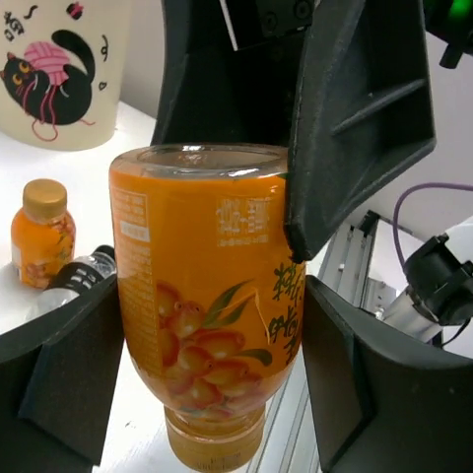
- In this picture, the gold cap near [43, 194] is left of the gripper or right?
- left
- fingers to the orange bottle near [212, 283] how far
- 2.0 in
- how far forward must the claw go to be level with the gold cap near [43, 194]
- 7.2 in
